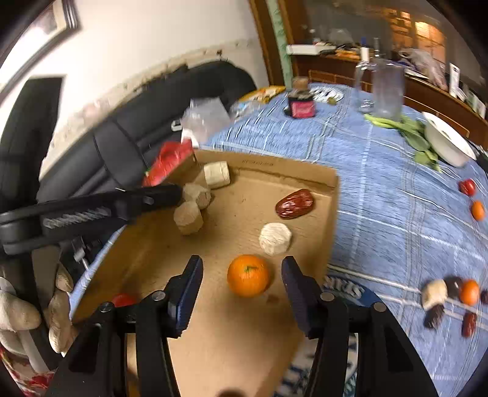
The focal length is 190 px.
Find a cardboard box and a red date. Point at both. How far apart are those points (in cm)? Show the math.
Cardboard box: at (305, 170), depth ≈ 20.0 cm
Red date: at (294, 203), depth ≈ 18.4 cm
Offset in the image plane ≈ 4.2 cm
Depth offset = 20.0 − 18.4 = 1.6 cm
Total distance = √(offset in the image plane² + depth offset²) = √(4.2² + 1.6²) = 4.5 cm
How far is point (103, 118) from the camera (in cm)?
73.3
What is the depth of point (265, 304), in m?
0.148
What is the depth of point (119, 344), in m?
0.050
